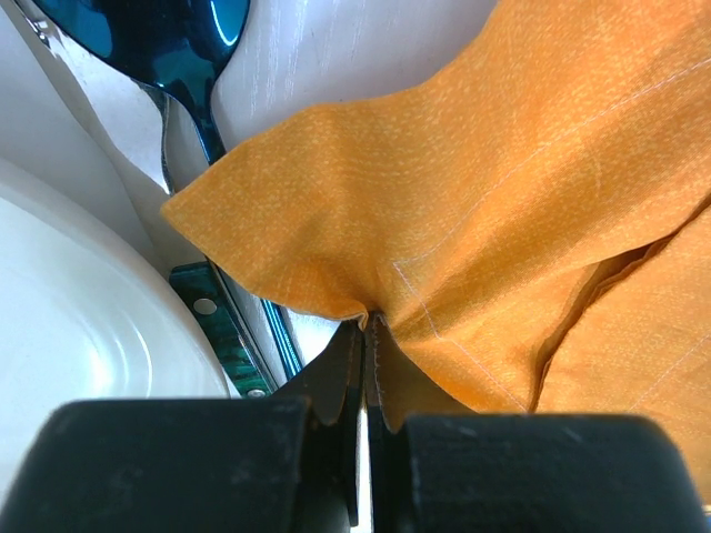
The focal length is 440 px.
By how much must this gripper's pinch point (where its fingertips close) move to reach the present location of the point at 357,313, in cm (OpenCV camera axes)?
(-0.2, -0.5, -1.4)

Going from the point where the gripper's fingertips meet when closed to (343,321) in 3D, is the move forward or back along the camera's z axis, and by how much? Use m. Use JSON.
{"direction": "back", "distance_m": 0.018}

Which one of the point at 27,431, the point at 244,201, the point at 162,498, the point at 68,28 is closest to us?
the point at 162,498

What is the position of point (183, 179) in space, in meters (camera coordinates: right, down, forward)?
(-0.044, -0.022, 0.107)

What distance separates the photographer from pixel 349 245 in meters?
0.122

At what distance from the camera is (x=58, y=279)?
12.0cm

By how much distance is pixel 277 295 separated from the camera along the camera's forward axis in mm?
123

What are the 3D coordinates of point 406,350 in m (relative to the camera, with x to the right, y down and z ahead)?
(0.015, 0.028, 0.145)

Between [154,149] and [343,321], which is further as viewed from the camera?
[343,321]

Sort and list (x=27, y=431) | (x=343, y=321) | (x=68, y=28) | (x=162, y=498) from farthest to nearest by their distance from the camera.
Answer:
(x=27, y=431)
(x=343, y=321)
(x=68, y=28)
(x=162, y=498)

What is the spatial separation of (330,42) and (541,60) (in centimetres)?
4.7

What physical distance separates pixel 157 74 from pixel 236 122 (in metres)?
0.018

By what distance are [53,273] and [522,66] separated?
0.132 m

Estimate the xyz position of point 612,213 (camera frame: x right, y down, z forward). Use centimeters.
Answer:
(6.9, -1.5, 11.8)

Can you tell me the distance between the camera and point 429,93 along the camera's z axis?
0.097m

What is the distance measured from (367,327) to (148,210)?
0.067 m

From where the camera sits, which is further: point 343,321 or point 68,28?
point 343,321

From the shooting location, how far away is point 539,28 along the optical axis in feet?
0.302

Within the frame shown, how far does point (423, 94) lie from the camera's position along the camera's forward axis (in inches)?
3.81

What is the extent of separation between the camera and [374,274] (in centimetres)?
12.9

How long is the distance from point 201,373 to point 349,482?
9.4 centimetres

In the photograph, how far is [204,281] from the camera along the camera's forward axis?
11.9 cm

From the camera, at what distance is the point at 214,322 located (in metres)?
0.128

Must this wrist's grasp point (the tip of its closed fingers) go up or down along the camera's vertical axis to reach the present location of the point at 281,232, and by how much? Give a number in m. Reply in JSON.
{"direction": "up", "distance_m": 0.028}

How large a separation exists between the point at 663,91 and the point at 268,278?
4.30 inches

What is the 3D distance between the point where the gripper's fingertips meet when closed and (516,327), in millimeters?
52

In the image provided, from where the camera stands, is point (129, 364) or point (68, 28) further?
point (129, 364)
